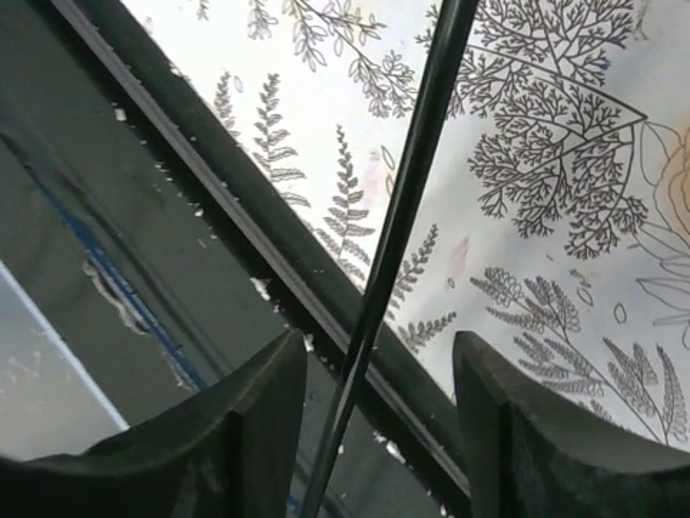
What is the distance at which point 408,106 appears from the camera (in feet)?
0.537

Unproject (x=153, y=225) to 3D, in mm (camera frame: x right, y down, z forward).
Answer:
(-76, -13, 230)

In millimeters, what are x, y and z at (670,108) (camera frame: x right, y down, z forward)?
(78, -36, 130)

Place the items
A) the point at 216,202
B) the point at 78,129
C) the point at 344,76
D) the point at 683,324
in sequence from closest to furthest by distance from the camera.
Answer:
the point at 683,324 → the point at 344,76 → the point at 216,202 → the point at 78,129

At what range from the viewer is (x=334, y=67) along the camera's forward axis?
17.2 centimetres

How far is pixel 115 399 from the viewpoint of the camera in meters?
0.273

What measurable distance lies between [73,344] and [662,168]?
0.860 feet

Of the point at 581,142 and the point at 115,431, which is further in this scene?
the point at 115,431

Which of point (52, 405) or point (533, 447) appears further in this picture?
point (52, 405)

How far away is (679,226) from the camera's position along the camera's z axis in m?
0.136

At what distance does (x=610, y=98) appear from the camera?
13.6 centimetres

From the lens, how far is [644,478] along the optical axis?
40 mm

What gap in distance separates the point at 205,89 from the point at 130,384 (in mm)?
141

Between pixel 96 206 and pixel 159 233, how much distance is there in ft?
0.116

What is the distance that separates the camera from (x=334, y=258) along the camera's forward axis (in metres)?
0.191

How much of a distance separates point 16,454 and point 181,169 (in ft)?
0.772

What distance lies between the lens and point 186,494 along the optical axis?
0.064 m

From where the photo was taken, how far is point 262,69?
0.185 m

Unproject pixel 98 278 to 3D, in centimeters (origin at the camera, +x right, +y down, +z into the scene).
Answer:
(-10.8, 0.9, 25.2)

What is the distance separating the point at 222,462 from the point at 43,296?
9.43 inches

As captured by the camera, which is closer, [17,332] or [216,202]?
[216,202]

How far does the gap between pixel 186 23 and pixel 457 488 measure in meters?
0.187

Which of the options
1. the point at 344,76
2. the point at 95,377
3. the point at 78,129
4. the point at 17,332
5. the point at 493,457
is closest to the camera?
the point at 493,457
